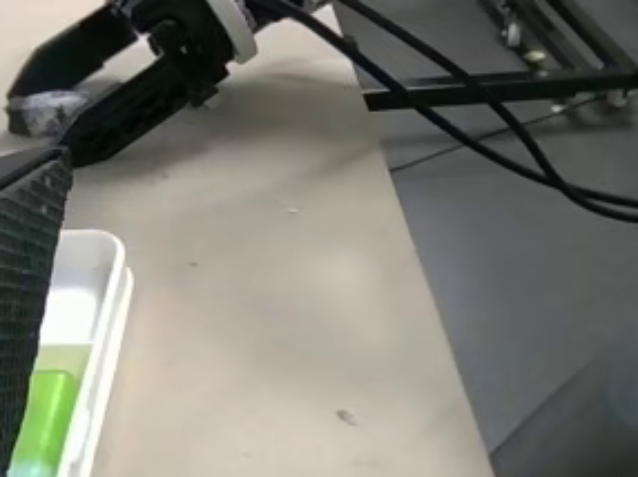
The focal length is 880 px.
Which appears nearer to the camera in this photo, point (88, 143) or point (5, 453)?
point (5, 453)

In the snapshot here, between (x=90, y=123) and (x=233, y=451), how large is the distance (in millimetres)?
177

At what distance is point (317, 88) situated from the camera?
0.424 m

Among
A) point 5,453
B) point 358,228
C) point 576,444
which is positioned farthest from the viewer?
point 576,444

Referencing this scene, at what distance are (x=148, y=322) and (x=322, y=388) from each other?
0.210 ft

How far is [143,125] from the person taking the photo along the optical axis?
14.98 inches

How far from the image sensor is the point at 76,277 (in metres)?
0.310

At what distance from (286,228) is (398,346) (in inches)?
2.95

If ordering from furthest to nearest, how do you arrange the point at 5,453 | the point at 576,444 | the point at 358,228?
the point at 576,444 → the point at 358,228 → the point at 5,453

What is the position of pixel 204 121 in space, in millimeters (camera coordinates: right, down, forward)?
(-53, -54, 403)

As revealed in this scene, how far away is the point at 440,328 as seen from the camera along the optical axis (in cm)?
29.4

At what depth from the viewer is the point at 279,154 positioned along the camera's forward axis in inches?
14.90

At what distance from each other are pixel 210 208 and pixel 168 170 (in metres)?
0.035

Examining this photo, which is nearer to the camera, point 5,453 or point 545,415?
point 5,453

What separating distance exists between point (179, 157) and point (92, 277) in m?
0.086

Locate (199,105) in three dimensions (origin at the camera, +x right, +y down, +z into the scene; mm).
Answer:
(-53, -60, 388)

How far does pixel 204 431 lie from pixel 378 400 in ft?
0.169

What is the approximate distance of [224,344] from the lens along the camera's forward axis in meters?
0.288

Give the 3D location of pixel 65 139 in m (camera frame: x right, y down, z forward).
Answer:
(-0.108, -0.043, 0.374)

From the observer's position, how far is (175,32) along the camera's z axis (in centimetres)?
37.1

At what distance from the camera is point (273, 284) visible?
312 mm

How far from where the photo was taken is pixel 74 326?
292 mm
